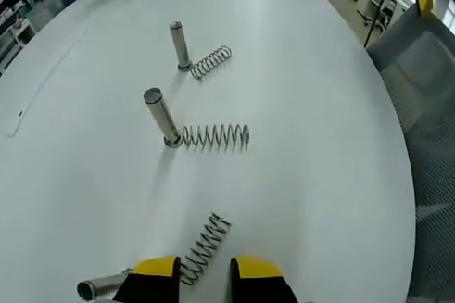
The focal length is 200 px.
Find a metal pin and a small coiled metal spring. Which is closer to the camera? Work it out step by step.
Metal pin: at (153, 96), depth ≈ 11.1 cm
Small coiled metal spring: at (221, 135), depth ≈ 16.1 cm
Depths: 11.1 < 16.1
Closer to the camera: metal pin
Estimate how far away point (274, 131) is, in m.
0.16
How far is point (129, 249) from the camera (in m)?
0.13
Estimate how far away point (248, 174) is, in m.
0.15
